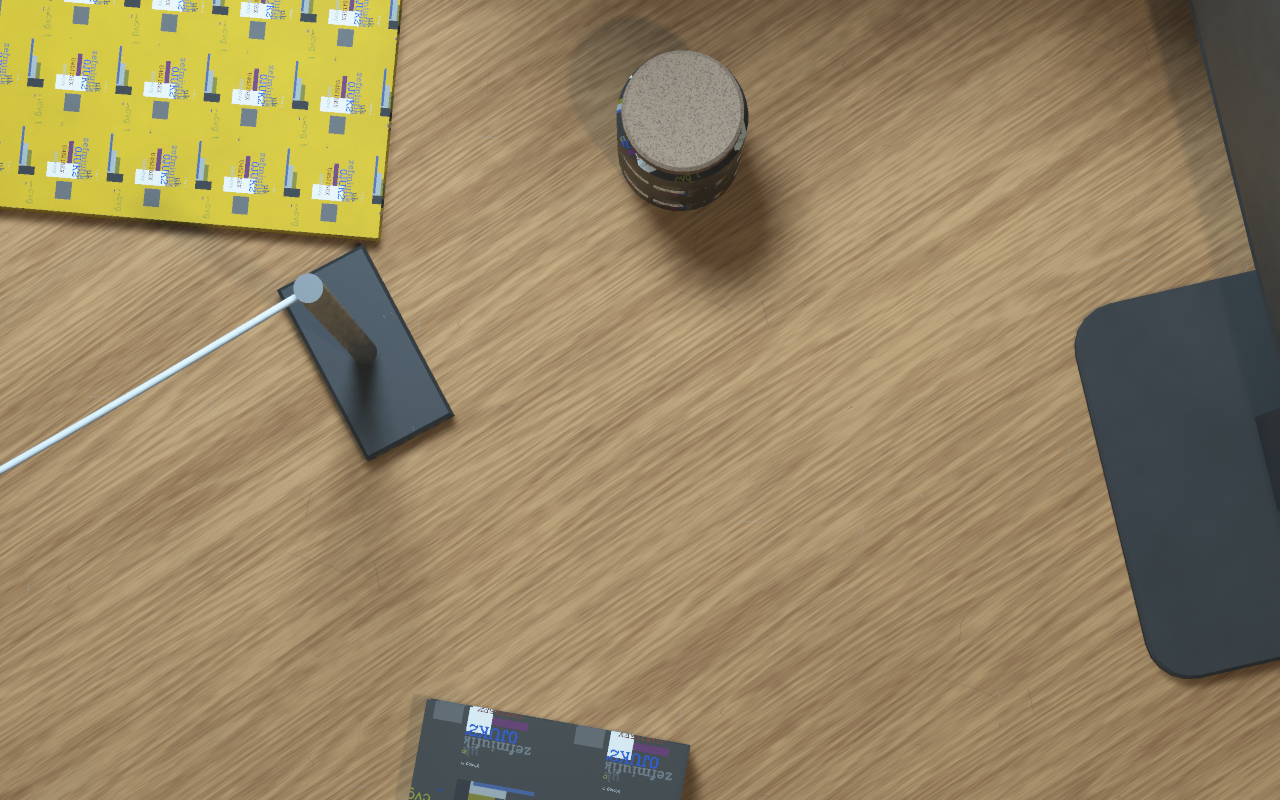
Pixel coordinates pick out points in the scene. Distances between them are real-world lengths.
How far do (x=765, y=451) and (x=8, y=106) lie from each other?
47.8cm

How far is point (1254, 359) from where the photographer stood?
5.945ft

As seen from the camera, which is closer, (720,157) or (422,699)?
(720,157)

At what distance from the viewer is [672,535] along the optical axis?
1814 mm

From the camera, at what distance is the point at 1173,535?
1804 mm

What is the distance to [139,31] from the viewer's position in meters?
1.822

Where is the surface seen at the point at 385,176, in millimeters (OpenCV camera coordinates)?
(-147, -129, 1830)

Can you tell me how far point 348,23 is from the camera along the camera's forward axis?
1.822 m

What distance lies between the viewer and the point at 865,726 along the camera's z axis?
5.921 ft

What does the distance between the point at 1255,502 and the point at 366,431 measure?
1.669 feet

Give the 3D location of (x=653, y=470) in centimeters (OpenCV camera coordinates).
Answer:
(0.8, 4.0, 181.7)

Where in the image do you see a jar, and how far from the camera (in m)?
(681, 130), 1.694 m

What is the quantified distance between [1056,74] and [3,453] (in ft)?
2.120

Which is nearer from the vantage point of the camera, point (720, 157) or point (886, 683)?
point (720, 157)

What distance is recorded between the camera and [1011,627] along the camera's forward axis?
1809 mm

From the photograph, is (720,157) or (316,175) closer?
(720,157)

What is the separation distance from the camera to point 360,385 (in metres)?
1.806
